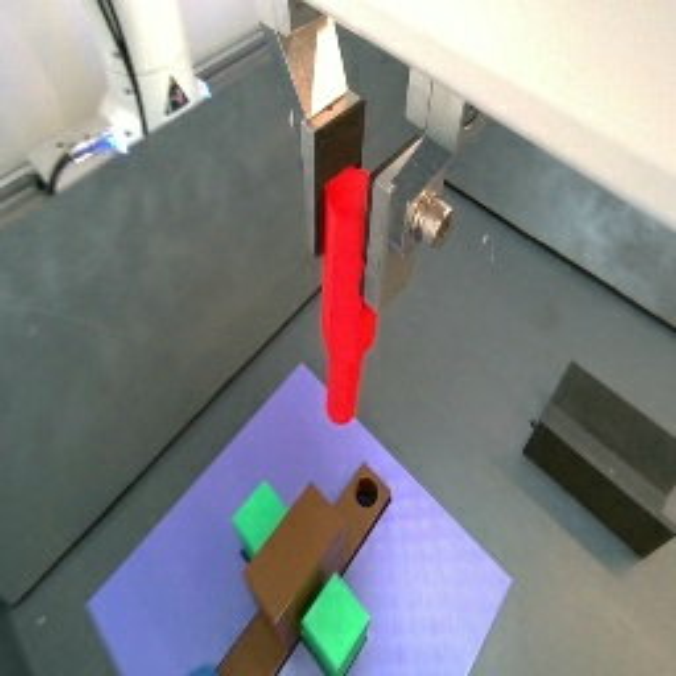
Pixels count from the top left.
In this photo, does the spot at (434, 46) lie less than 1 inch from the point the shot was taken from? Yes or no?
No
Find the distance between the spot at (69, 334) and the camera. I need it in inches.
14.9 inches
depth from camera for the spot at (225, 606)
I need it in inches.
12.1 inches
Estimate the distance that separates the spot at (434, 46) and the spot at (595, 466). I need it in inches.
15.0 inches
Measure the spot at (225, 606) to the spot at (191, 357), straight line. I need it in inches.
7.9 inches
